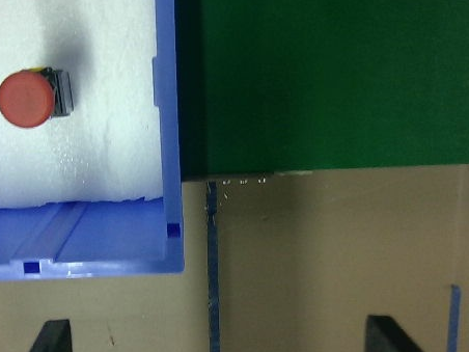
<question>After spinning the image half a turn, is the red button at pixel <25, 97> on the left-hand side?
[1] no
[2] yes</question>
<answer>1</answer>
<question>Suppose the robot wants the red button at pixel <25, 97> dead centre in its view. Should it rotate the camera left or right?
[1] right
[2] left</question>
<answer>2</answer>
